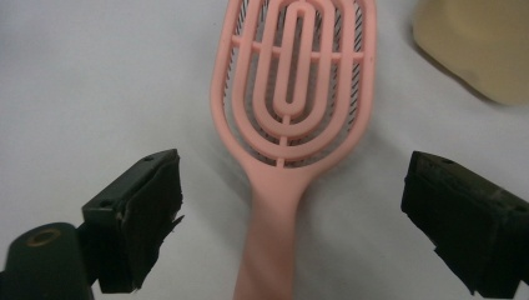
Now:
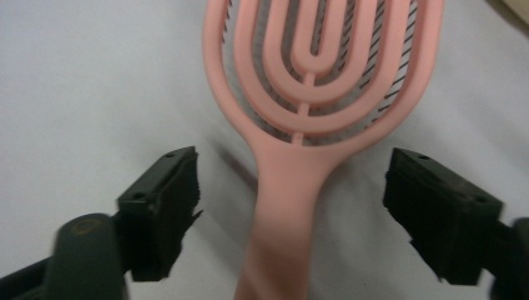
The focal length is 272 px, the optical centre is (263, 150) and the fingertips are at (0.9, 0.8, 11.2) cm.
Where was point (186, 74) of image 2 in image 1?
[197, 119]
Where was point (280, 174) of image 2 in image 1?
[268, 190]
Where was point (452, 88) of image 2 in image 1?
[404, 121]
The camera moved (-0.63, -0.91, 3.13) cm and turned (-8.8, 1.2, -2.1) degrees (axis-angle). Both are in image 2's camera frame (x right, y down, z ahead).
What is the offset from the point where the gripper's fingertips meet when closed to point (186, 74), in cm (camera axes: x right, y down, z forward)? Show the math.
Match in image 1: (197, 119)
Lens distortion: small
Corrected for the turn = (197, 119) rotated by (8.8, -1.2, 2.1) degrees = (191, 73)
Parallax in x = 191 - 186 = 5 px, too small to triangulate
Estimated depth ~ 11.8 cm
Right of the camera = (x - centre x) * depth / focal length = (186 - 263) * 11.8 / 272 = -3.3 cm
Down from the camera = (y - centre y) * depth / focal length = (74 - 150) * 11.8 / 272 = -3.3 cm
From the fingertips = (right, down, depth) - fingertips = (-3.3, -3.3, 11.8) - (0.9, 0.8, 11.2) = (-4.2, -4.1, 0.6) cm
Between the fingers? no
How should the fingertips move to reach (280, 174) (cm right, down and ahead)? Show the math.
Match in image 1: (268, 190)
Lens distortion: small
Corrected for the turn = (268, 190) rotated by (8.8, -1.2, 2.1) degrees = (262, 148)
Parallax in y = 148 - 174 = -26 px
Pixels from centre = 148 - 150 = -2 px
Depth = (focal length * move down - pixels from centre * move ahead) / parallax = (272 * (-0.91) - (-2) * 3.13) / (-26) = (-247.52 - (-6.26)) / (-26) = -241.26 / (-26) = 9.3 cm
Right of the camera = (x - centre x) * depth / focal length = (280 - 263) * 9.3 / 272 = 0.6 cm
Down from the camera = (y - centre y) * depth / focal length = (174 - 150) * 9.3 / 272 = 0.8 cm
From the fingertips = (right, down, depth) - fingertips = (0.6, 0.8, 9.3) - (0.9, 0.8, 11.2) = (-0.3, 0.0, -1.9) cm
Between the fingers? yes
